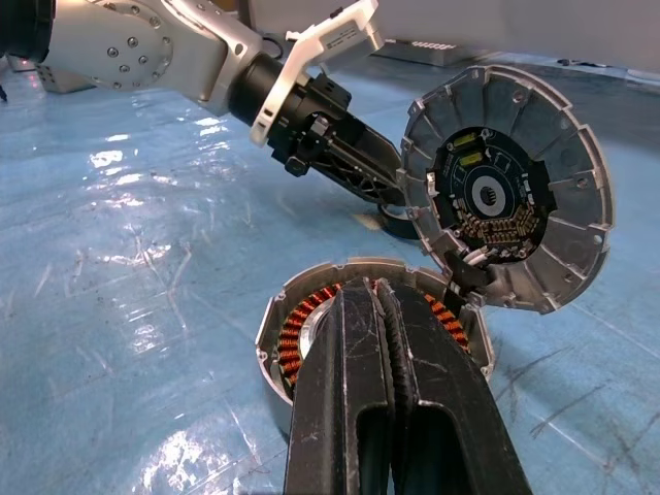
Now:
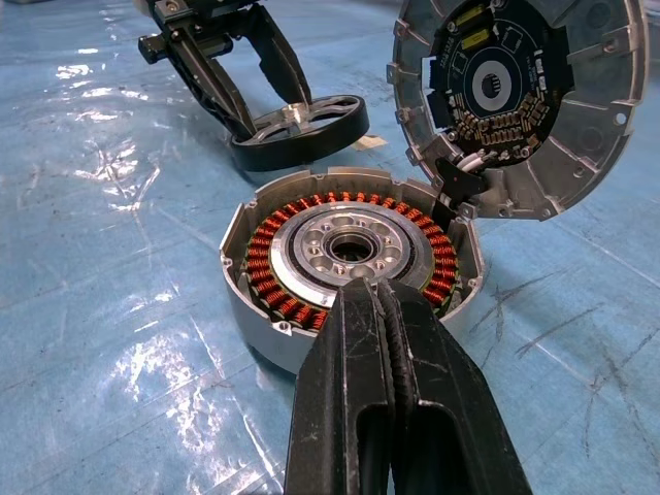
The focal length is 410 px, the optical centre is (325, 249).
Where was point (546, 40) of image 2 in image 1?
[530, 165]
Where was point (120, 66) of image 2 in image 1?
[150, 151]
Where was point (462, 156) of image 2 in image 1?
[468, 250]
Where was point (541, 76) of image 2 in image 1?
[530, 194]
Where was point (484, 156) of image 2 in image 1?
[487, 252]
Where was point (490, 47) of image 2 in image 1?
[484, 166]
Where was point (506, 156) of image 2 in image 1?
[506, 254]
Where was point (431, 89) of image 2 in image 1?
[436, 192]
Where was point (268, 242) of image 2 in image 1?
[297, 333]
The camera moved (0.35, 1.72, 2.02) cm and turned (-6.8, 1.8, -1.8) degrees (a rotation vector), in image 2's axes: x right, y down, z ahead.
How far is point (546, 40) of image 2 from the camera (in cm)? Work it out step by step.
Match in image 1: (530, 165)
Lens distortion: small
Without the rotation = (530, 165) rotated by (6.8, -1.8, 1.8) degrees = (523, 121)
Shift in y = 121 - 40 = 81 px
Pixels from centre = 121 - 249 = -128 px
Depth = (focal length × move down - pixels from centre × move ahead) / shift = (410 × 1.72 - (-128) × 2.02) / 81 = (705.2 - (-258.56)) / 81 = 963.76 / 81 = 11.9 cm
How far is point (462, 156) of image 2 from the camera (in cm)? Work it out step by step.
Match in image 1: (468, 250)
Lens distortion: small
Without the rotation = (468, 250) rotated by (6.8, -1.8, 1.8) degrees = (455, 206)
Shift in y = 206 - 156 = 50 px
Pixels from centre = 206 - 249 = -43 px
Depth = (focal length × move down - pixels from centre × move ahead) / shift = (410 × 1.72 - (-43) × 2.02) / 50 = (705.2 - (-86.86)) / 50 = 792.06 / 50 = 15.8 cm
